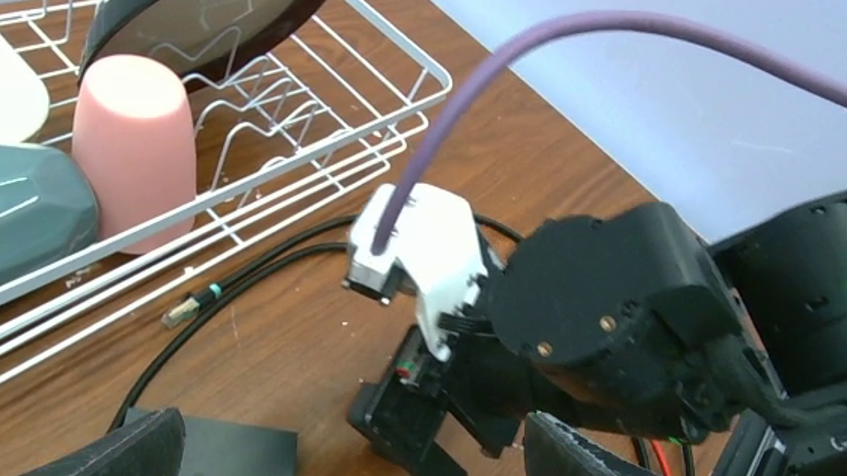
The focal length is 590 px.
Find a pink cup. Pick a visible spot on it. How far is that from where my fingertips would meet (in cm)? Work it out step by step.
Where the fingertips would meet: at (350, 424), depth ≈ 14.8 cm
Pink cup: at (134, 148), depth ≈ 32.7 cm
Ahead = object depth - fingertip depth = 32.7 - 14.8 = 17.9 cm
Right of the fingertips ≈ -13.1 cm
Down from the fingertips ≈ -12.4 cm
Straight-line distance = √(ahead² + right² + down²) = √(17.9² + (-13.1)² + (-12.4)²) = 25.4 cm
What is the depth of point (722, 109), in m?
0.661
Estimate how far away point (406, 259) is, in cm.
25.6
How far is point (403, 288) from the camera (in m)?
0.268
